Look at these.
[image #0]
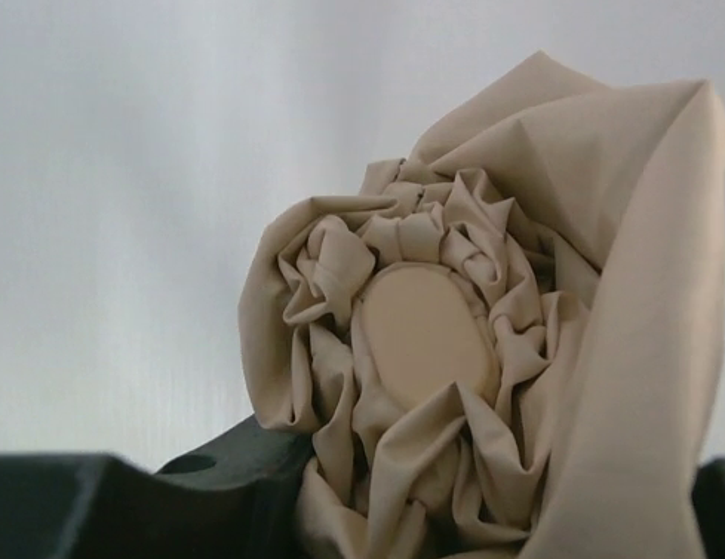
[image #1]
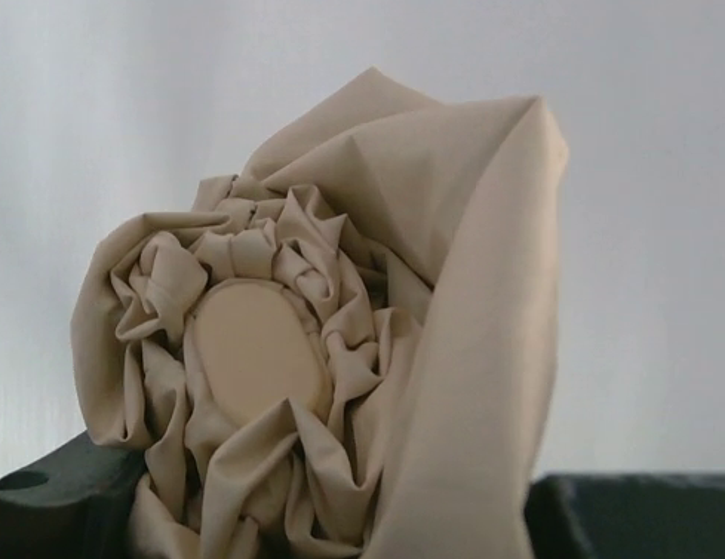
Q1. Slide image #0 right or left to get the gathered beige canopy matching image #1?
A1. left

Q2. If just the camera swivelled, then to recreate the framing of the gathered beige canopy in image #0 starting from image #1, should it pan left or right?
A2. left

